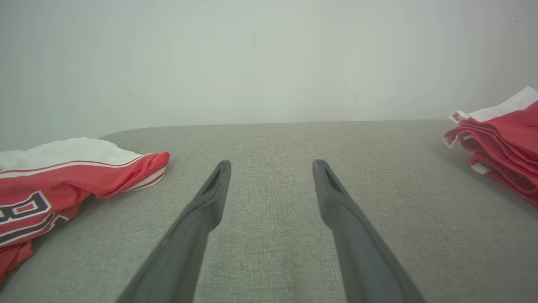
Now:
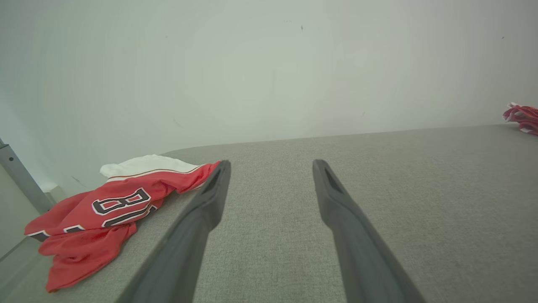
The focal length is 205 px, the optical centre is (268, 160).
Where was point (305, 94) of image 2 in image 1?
[291, 69]
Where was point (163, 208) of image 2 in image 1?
[79, 219]
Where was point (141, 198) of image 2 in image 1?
[36, 207]
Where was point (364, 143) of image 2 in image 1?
[359, 134]
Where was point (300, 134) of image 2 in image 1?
[283, 117]
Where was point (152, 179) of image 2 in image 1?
[52, 179]
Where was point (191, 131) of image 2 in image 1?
[151, 108]
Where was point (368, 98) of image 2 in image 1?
[364, 79]
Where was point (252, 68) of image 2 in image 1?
[227, 31]
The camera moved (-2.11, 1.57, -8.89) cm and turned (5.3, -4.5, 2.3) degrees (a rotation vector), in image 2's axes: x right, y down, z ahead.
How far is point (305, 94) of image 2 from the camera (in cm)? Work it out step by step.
In image 1: (291, 69)
Lens distortion: small
Without the rotation = (291, 69) rotated by (-5.3, 4.5, -2.3) degrees = (303, 89)
Shift in y = 89 − 94 = -5 px, too small to triangulate
Estimated depth ≈ 59.8 cm
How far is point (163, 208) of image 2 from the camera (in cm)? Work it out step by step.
In image 1: (79, 219)
Lens distortion: too large to triangulate
Estimated depth ≈ 29.9 cm
